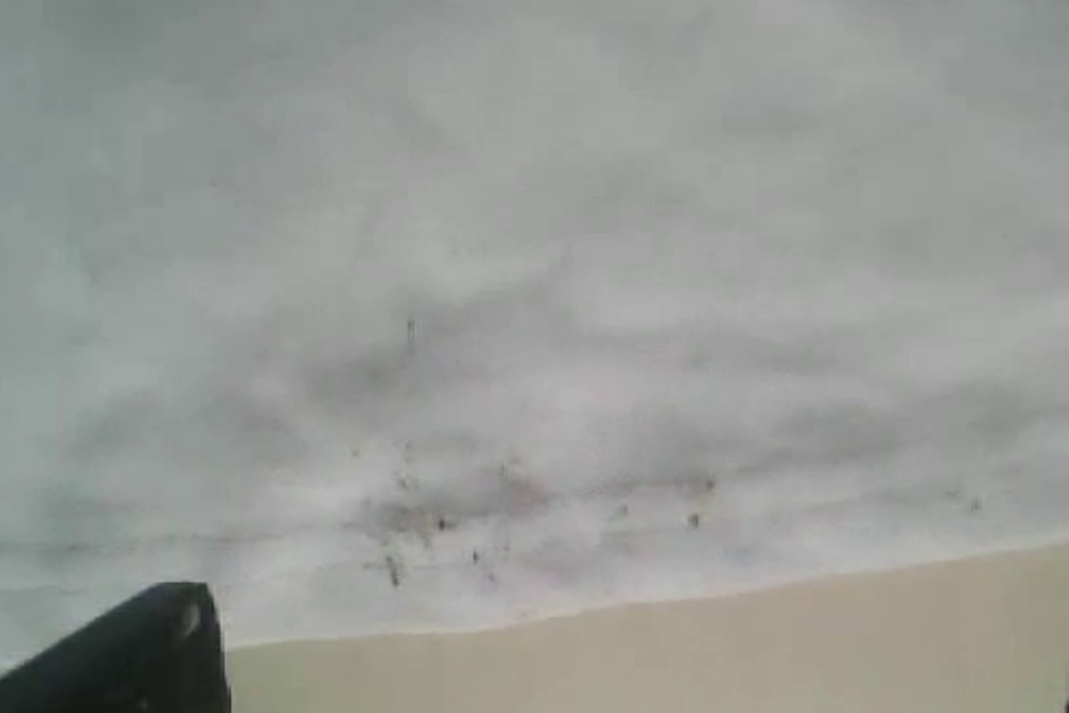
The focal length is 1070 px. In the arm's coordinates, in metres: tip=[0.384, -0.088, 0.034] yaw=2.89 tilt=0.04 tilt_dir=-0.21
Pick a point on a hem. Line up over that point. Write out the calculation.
Hem: pixel (675, 594)
Where the gripper would land: (655, 466)
Gap right in the image ≈ 0.004 m
Gap up in the image ≈ -0.022 m
Image right, in the arm's axes = (cos(yaw), sin(yaw)) = (cos(2.89), sin(2.89)) = (-0.969, 0.249)
Image up, in the arm's axes = (-sin(yaw), cos(yaw)) = (-0.249, -0.969)
Move = gap right × image right + gap up × image up = 0.004 × (-0.969, 0.249) + (-0.022) × (-0.249, -0.969) = (0.002, 0.022) m
New position = tip + move = (0.384, -0.088) + (0.002, 0.022) = (0.386, -0.066) m
Distance to move = √(0.002² + 0.022²) = 0.022 m
Already lined up (within 0.02 m)? 0.022 ≥ 0.02, so no
